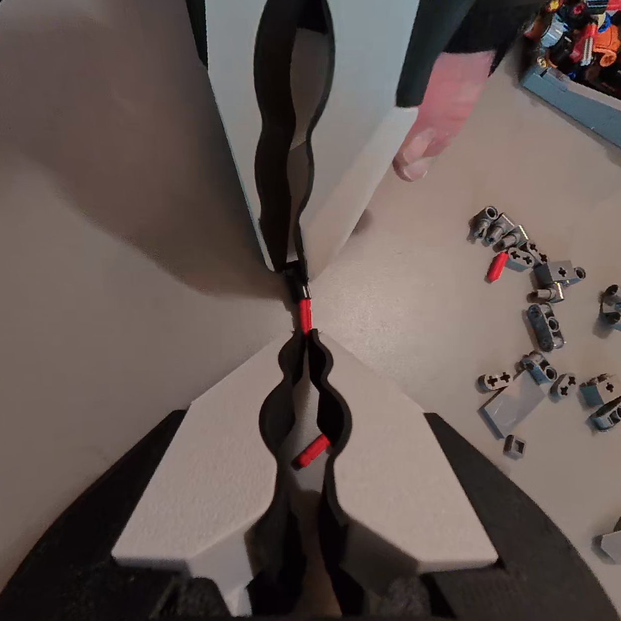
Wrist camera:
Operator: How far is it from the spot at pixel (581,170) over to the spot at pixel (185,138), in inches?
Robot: 8.5in
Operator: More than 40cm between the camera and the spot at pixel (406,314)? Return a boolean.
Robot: false
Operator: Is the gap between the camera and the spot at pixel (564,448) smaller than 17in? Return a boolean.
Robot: true
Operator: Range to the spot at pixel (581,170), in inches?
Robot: 9.6in
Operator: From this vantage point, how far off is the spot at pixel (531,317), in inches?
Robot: 7.7in
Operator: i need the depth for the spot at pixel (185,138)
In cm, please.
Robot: 17.1cm
